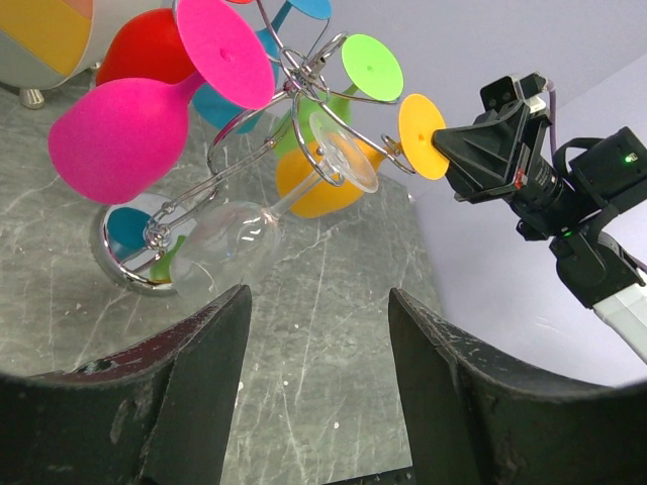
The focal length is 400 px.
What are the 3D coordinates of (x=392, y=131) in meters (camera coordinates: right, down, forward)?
(0.170, -0.274, 0.955)

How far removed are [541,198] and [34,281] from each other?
53.2 cm

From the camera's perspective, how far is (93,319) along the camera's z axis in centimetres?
43.1

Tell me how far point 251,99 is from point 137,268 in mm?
314

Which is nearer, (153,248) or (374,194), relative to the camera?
(153,248)

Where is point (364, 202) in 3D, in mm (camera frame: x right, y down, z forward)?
(101, -102, 955)

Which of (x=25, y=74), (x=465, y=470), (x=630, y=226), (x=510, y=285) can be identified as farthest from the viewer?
(x=510, y=285)

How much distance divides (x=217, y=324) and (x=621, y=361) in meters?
0.875

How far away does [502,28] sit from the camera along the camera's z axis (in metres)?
0.741

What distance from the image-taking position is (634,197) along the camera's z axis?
0.372 metres

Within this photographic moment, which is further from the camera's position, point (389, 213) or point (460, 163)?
point (389, 213)

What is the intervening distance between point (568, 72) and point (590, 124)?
126 mm

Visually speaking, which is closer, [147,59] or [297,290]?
[147,59]

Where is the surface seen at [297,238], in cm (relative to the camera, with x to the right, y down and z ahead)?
(-4.5, -1.1, 72.6)

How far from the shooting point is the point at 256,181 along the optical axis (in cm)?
72.3

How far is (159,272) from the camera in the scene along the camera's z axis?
48.9cm

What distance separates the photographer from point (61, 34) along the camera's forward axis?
1.324 feet

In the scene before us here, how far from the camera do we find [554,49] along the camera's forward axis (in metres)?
0.789

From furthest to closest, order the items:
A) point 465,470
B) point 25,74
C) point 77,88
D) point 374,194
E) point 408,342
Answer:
point 374,194
point 77,88
point 25,74
point 408,342
point 465,470

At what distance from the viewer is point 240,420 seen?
19.34 inches

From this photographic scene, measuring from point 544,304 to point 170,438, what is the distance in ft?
3.044

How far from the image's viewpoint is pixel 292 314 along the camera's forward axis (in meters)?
0.632

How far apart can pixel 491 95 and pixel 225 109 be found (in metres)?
0.297
